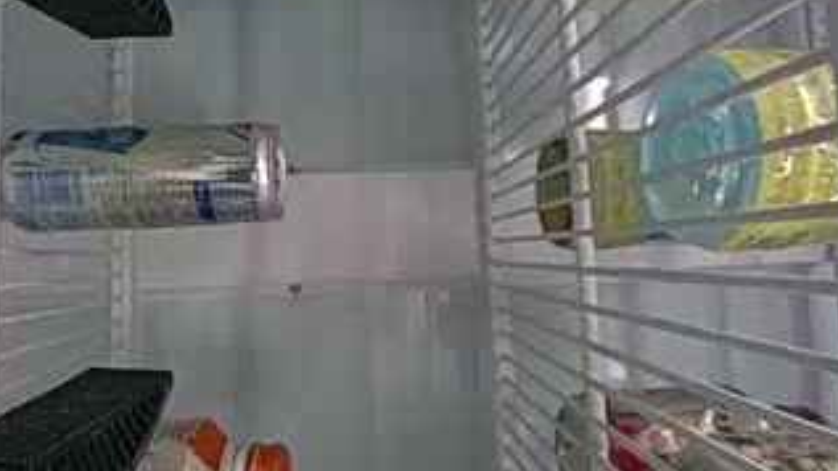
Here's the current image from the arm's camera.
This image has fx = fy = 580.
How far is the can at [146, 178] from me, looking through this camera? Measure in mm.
About 274 millimetres
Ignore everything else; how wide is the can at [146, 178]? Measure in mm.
About 50 millimetres
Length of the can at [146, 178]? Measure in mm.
About 134 millimetres
